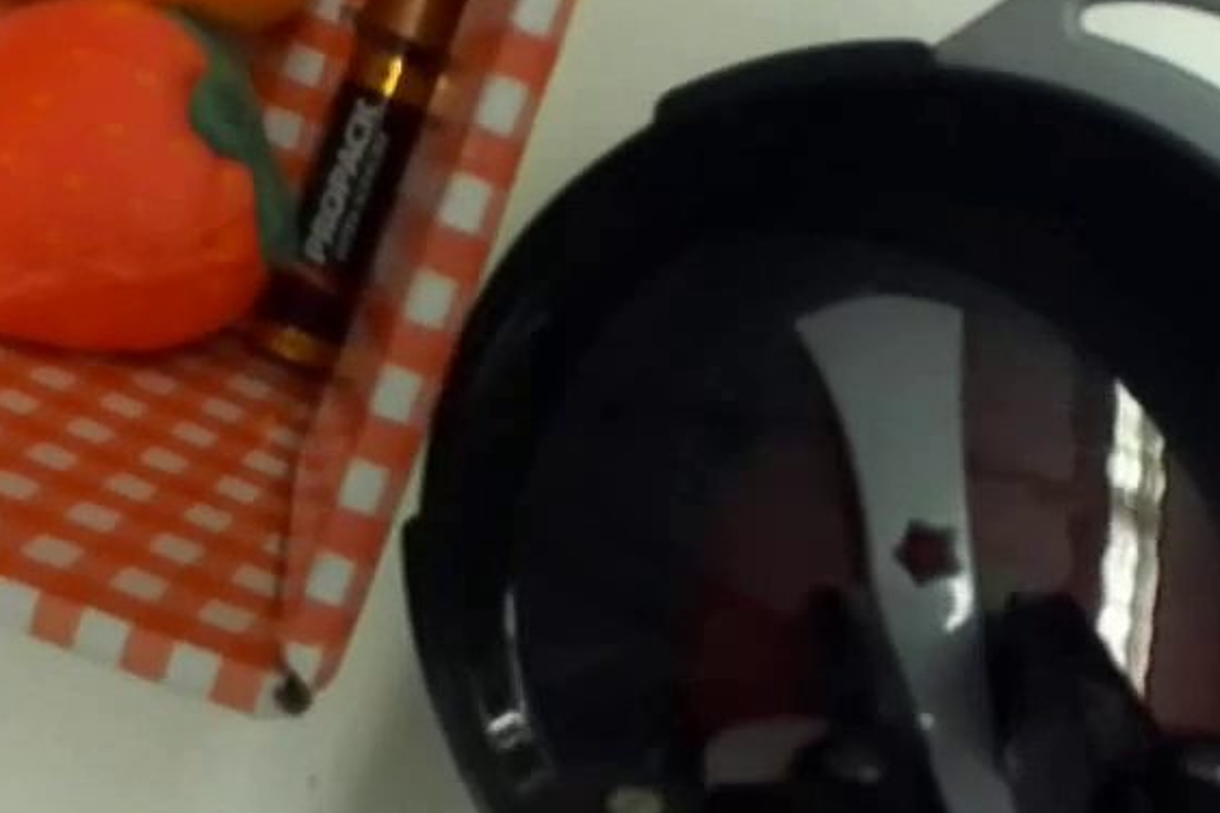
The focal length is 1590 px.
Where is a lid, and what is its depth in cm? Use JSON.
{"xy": [906, 423], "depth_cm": 17.8}
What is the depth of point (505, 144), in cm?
16.2
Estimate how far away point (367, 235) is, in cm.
23.5
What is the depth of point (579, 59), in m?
0.25
